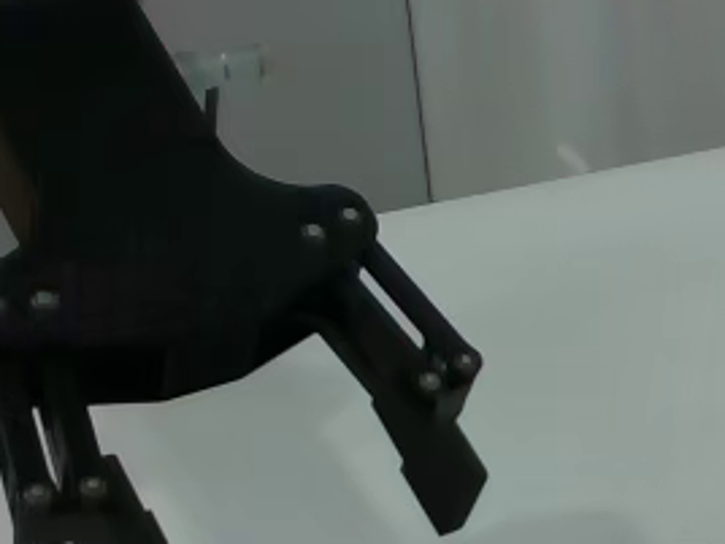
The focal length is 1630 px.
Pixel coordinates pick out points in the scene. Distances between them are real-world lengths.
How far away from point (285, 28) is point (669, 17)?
819 mm

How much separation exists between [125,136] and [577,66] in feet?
4.315

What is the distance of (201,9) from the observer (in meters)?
2.119

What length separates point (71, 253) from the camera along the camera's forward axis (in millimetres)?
340

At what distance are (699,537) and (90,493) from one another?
24.4 cm

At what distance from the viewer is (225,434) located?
0.596m

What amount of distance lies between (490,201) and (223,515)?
0.878 feet

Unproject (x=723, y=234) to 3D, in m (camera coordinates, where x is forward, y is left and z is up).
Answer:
(0.710, -0.157, 0.017)

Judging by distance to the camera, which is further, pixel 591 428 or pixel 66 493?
pixel 591 428

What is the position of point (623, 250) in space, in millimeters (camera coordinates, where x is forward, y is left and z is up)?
(704, -113, 10)

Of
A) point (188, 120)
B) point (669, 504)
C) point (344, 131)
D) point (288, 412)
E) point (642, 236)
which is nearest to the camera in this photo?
point (188, 120)

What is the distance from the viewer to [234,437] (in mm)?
593

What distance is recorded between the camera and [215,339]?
0.341 meters

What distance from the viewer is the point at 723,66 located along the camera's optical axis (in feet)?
4.370

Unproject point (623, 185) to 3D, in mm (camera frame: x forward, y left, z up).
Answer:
(768, -122, 41)

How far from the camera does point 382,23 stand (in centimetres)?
216.6

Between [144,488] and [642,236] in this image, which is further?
[642,236]

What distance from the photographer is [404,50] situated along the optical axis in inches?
86.02

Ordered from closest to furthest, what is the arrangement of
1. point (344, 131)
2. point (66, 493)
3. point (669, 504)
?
point (66, 493)
point (669, 504)
point (344, 131)

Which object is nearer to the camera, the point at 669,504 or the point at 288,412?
the point at 669,504

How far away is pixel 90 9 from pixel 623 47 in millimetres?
1181

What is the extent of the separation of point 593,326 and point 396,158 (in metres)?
1.605

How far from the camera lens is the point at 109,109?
366 mm
